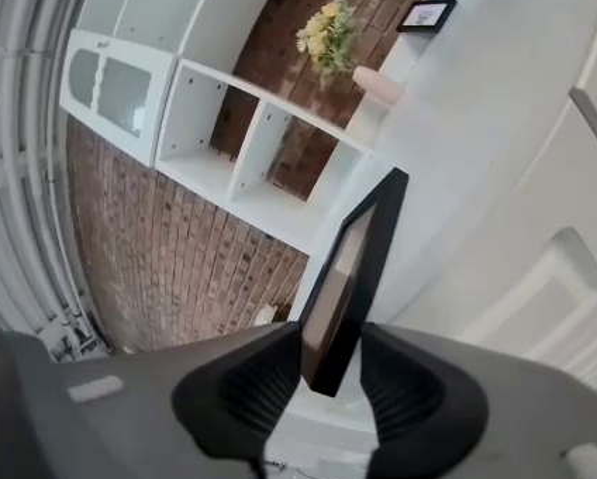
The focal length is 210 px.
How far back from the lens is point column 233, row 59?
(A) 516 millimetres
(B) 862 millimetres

(A) 516 millimetres

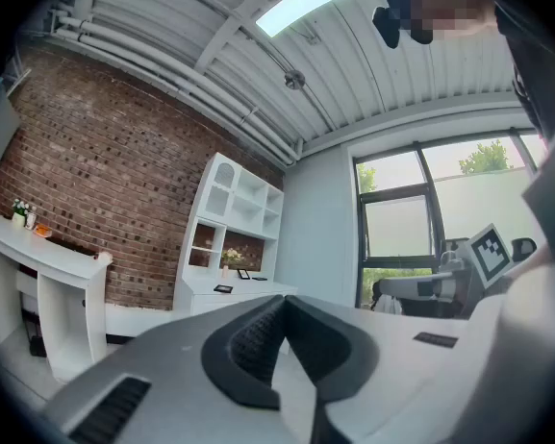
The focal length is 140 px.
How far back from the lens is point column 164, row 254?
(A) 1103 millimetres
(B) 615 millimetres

(A) 1103 millimetres

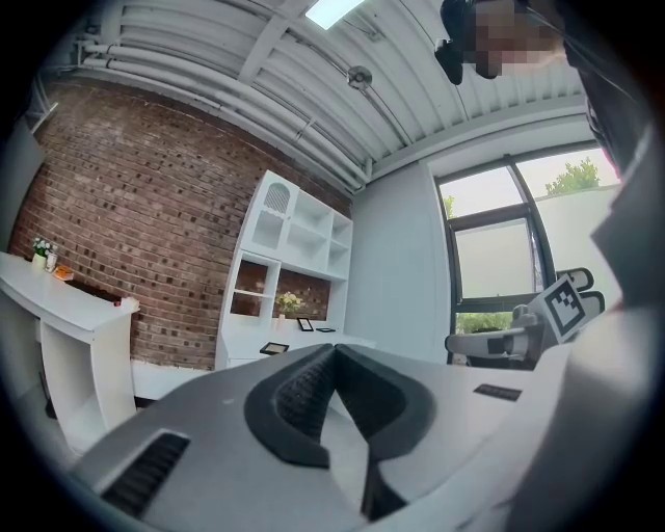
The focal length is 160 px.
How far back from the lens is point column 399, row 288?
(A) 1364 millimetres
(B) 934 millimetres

(A) 1364 millimetres

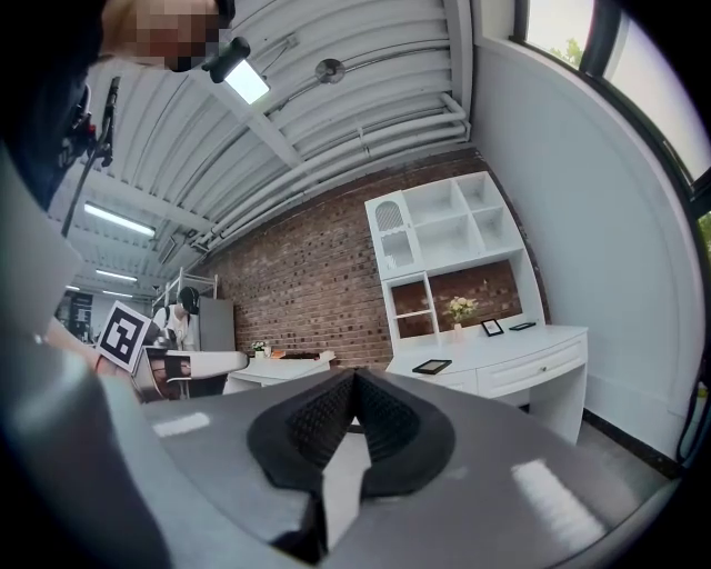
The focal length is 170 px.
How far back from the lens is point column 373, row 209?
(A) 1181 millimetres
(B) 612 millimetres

(A) 1181 millimetres

